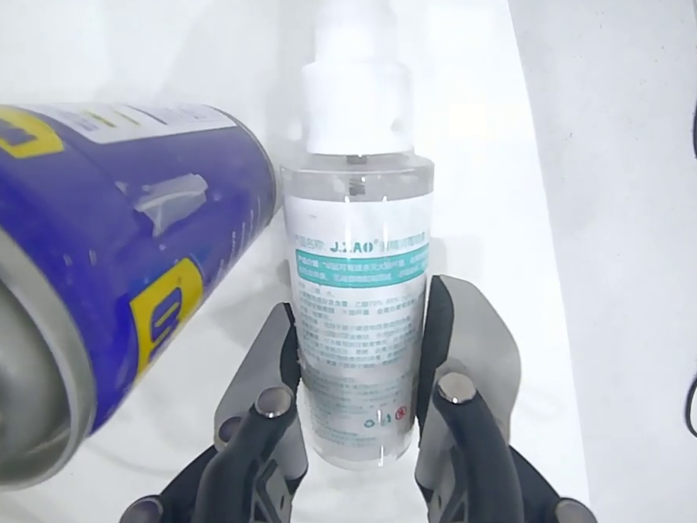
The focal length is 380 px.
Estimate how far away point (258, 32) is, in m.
0.10
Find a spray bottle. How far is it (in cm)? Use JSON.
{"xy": [357, 200], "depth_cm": 8.3}
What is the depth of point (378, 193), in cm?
8.3
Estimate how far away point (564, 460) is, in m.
0.18
